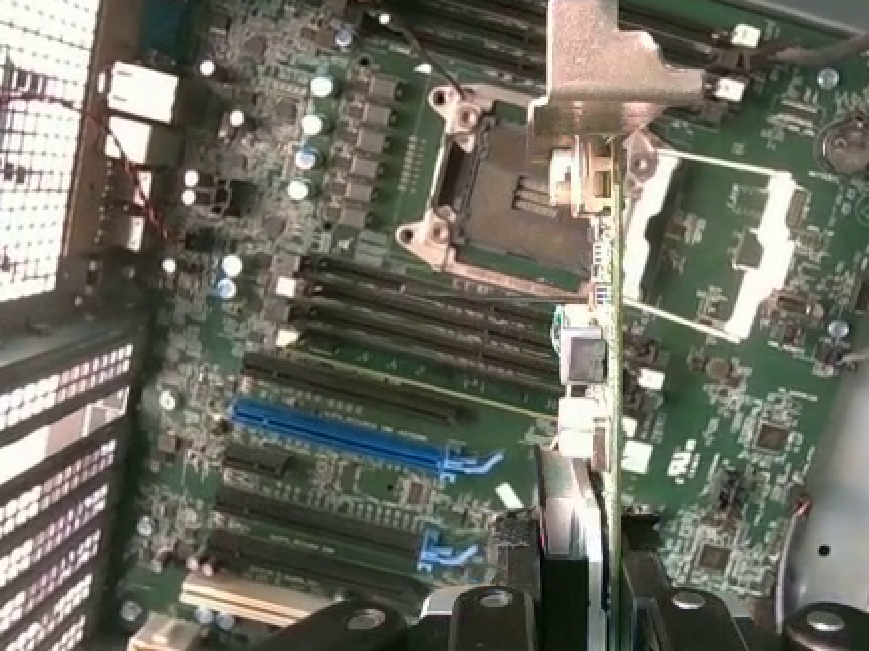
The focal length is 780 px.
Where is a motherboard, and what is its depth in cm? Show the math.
Location: (366, 259)
Edges: (128, 235), (836, 369)
Apparent size = sqrt((836 - 128)^2 + (369 - 235)^2) = 721 px
Physical size: about 29.1 cm
Distance = focal length * physical size / apparent size = 780 * 29.1 / 721 = 31.5 cm
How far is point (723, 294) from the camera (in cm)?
32.2
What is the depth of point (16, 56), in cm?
23.4
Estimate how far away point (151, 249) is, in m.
0.315
